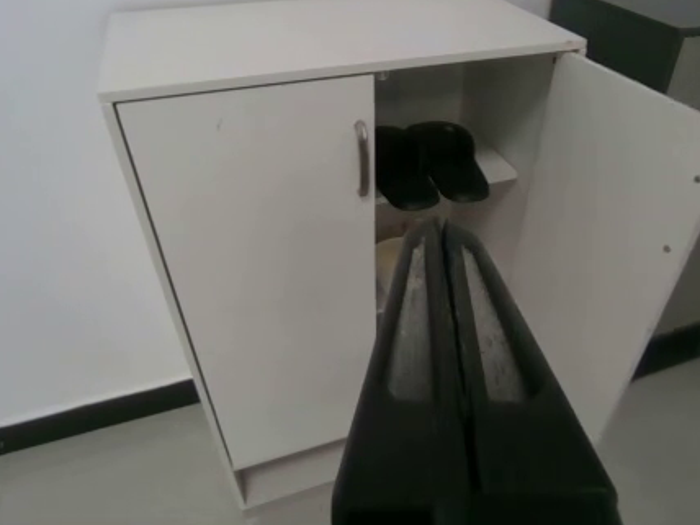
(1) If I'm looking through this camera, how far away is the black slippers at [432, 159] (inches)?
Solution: Approximately 28.0 in
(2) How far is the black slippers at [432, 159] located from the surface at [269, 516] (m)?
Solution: Approximately 0.637 m
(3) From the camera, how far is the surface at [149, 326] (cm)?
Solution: Approximately 92.8 cm
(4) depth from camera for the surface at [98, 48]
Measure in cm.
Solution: Approximately 65.2 cm
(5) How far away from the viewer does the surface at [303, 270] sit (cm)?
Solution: Approximately 60.4 cm
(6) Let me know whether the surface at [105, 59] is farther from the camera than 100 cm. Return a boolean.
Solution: False
